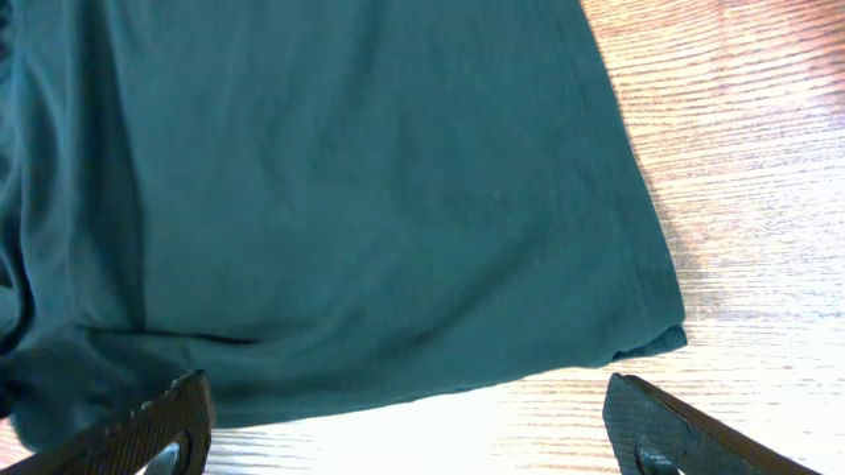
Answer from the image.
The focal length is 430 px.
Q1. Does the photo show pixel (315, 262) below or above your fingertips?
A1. above

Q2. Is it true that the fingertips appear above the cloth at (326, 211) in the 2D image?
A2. no

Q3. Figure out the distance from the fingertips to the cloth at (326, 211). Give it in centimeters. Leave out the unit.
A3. 19.3

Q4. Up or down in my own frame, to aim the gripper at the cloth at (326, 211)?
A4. down

